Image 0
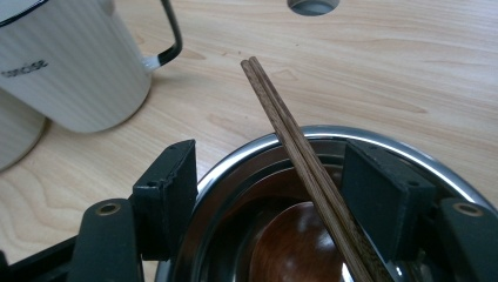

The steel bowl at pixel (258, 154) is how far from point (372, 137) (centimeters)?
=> 4.9
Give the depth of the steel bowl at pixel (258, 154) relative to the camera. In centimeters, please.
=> 12.1
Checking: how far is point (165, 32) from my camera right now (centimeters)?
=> 25.1
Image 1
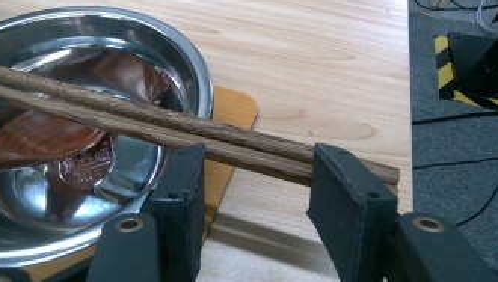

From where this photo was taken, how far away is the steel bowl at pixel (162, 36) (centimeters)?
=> 16.3
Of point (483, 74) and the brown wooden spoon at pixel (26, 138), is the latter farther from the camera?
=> No
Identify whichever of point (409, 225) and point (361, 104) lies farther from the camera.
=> point (361, 104)
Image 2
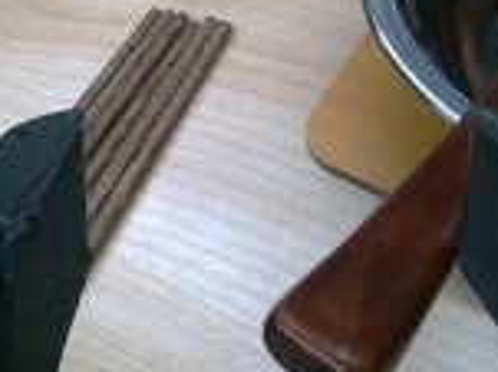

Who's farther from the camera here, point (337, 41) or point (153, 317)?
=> point (337, 41)
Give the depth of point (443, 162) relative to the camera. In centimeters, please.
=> 9.9
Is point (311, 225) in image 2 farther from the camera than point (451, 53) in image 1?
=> No
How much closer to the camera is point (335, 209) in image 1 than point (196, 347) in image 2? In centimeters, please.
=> 10.0
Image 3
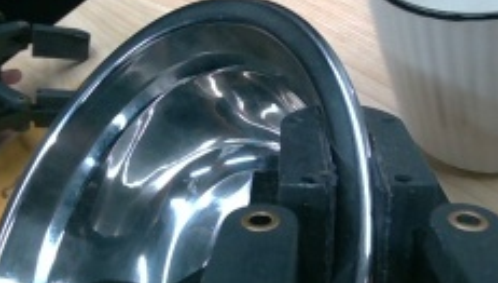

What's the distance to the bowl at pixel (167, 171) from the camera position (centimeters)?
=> 18.2
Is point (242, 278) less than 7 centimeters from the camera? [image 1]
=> No
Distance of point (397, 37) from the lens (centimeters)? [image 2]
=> 15.5
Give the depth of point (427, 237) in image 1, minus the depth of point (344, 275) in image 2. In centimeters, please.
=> -3.0
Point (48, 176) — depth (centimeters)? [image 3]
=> 18.0
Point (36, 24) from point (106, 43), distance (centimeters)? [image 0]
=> 3.7
